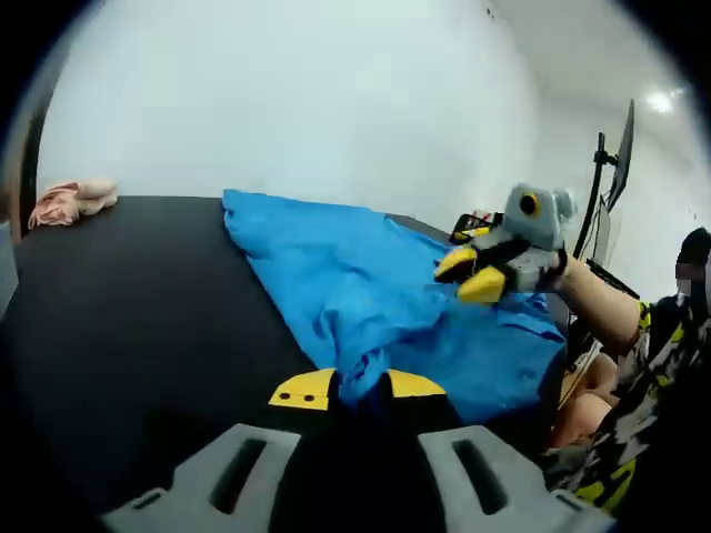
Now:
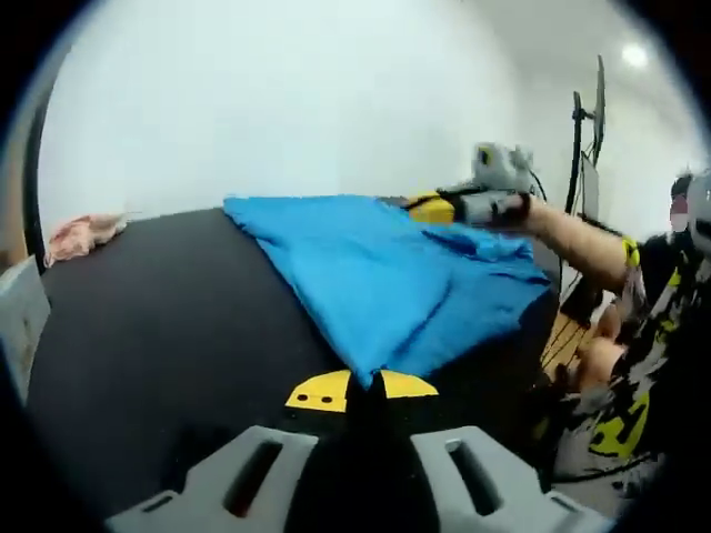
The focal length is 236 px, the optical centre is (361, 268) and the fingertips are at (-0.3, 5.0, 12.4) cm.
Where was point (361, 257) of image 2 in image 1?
[357, 278]
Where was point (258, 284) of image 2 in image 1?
[240, 289]
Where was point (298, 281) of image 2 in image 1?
[281, 293]
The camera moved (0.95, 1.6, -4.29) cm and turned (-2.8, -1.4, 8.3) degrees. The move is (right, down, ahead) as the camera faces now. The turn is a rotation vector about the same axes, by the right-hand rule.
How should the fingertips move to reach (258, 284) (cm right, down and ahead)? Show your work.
Same point in image 1: (240, 289)
Lens distortion: too large to triangulate
Depth by eye ≈ 20.4 cm
Right of the camera ≈ -9.5 cm
Down from the camera ≈ 1.5 cm
From the fingertips = (right, down, depth) − fingertips = (-9.5, 1.5, 20.4) − (-0.3, 5.0, 12.4) = (-9.2, -3.5, 8.0) cm
Would closing now pinch that exact spot? no
